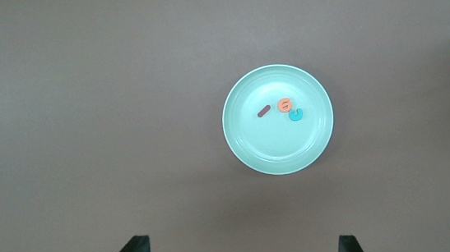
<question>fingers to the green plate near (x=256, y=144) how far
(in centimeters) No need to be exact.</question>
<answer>I'd put it at 42cm.</answer>
